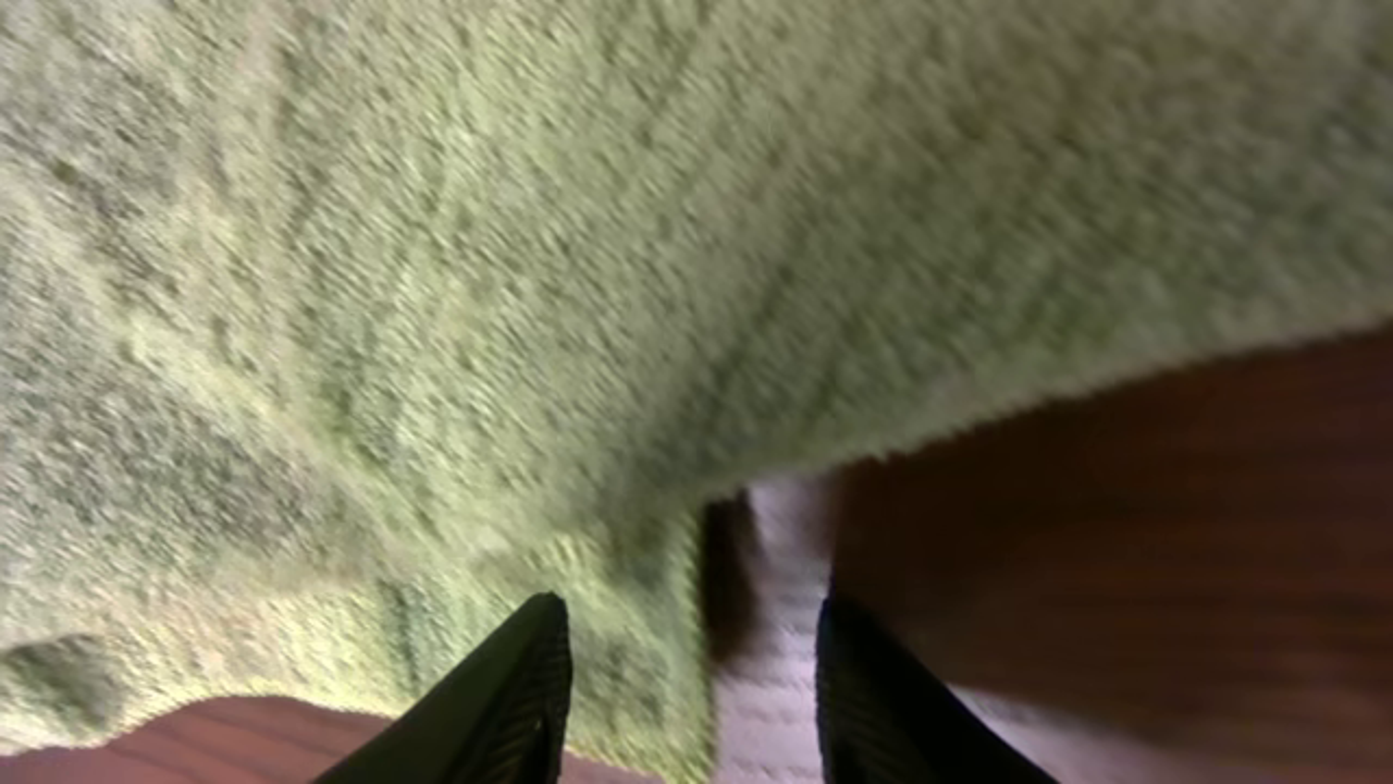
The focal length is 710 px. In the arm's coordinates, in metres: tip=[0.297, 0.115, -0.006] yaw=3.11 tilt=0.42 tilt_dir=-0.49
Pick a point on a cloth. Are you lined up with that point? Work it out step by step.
Cloth: pixel (482, 271)
Going straight down, the gripper lands at: (695, 638)
Error right in the image ≈ -0.030 m
Error up in the image ≈ 0.049 m
Image right, in the arm's axes = (cos(yaw), sin(yaw)) = (cos(3.11), sin(3.11)) = (-1.000, 0.032)
Image up, in the arm's axes = (-sin(yaw), cos(yaw)) = (-0.032, -1.000)
Move = error right * image right + error up * image up = -0.030 * (-1.000, 0.032) + 0.049 * (-0.032, -1.000) = (0.028, -0.050) m
Goal = tip + move = (0.297, 0.115) + (0.028, -0.050) = (0.325, 0.065) m
Distance to move = sqrt(0.028^2 + (-0.050)^2) = 0.057 m
Lined up (within 0.02 m)? 0.057 >= 0.02, so no
